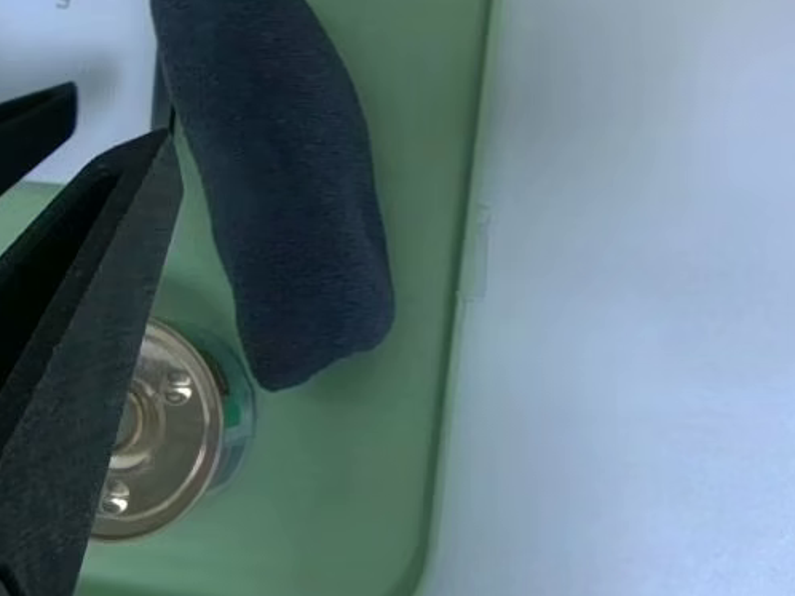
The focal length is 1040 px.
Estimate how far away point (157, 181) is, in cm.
11.0
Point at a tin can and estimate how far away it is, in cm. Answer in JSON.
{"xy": [187, 419], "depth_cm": 30.0}
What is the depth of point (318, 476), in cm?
32.9
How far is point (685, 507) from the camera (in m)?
0.317
